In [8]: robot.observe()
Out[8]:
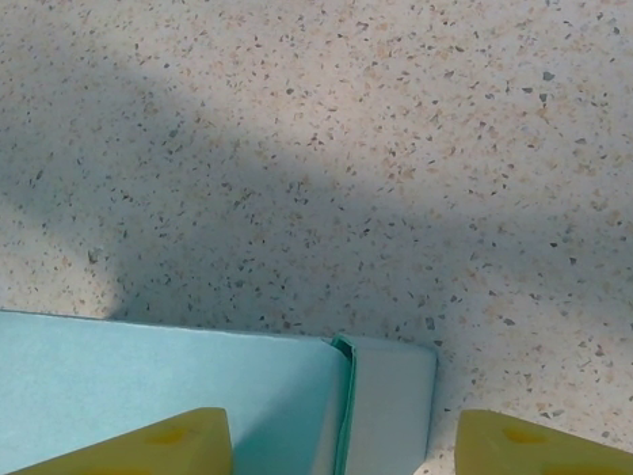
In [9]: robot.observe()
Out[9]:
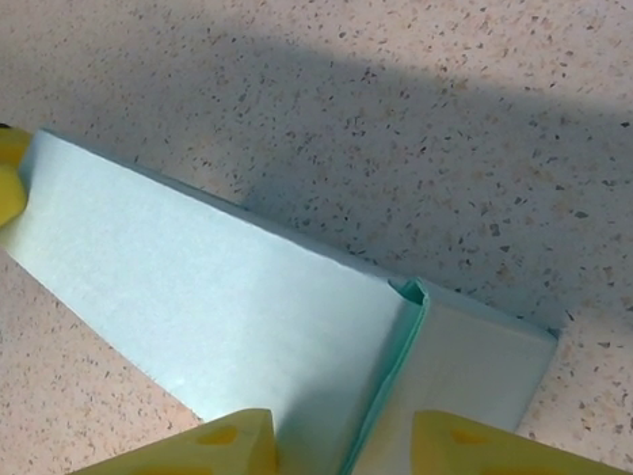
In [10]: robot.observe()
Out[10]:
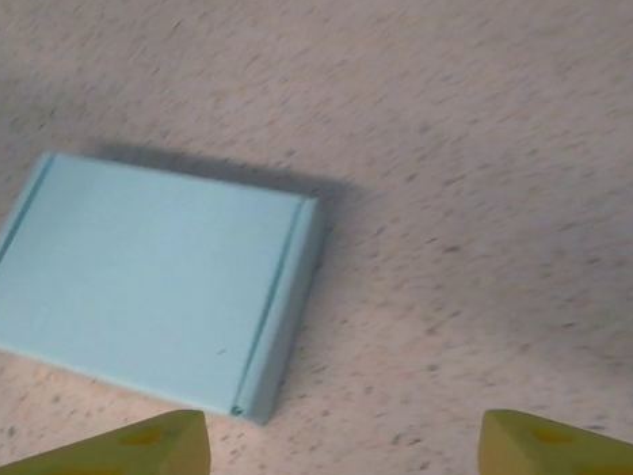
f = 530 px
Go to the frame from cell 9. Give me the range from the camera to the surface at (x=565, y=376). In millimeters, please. 161
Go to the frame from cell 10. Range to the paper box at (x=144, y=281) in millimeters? 245
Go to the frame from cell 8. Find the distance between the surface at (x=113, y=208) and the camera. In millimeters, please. 266
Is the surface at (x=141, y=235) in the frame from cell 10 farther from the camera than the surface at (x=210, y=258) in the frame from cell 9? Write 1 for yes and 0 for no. 1
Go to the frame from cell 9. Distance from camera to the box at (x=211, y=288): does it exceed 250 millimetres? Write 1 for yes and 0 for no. 0
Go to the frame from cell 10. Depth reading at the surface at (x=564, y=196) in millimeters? 270
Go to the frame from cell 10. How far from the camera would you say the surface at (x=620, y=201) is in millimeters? 263
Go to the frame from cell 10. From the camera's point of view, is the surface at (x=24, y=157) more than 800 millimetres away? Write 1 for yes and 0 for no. 0
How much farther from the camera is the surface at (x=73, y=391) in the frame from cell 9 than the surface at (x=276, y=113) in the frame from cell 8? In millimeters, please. 62
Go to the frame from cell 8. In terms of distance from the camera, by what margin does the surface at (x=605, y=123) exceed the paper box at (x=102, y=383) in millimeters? 76
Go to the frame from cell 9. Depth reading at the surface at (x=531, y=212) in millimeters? 178
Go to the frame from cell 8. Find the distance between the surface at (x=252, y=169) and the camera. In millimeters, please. 242
